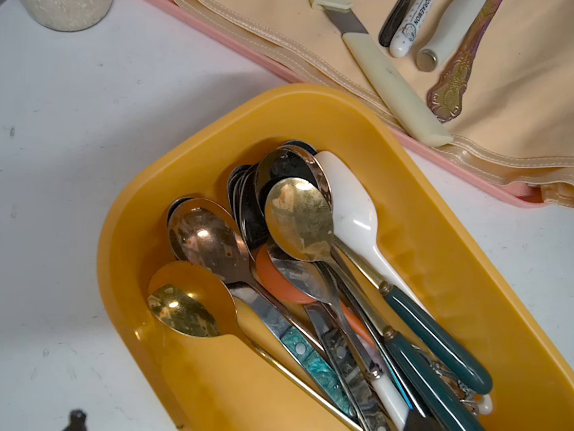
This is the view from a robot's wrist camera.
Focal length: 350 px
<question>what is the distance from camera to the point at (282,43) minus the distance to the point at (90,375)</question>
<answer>Approx. 0.077 m</answer>
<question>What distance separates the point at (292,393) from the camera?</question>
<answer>Approx. 0.210 m</answer>
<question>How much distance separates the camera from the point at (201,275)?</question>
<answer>Approx. 0.192 m</answer>
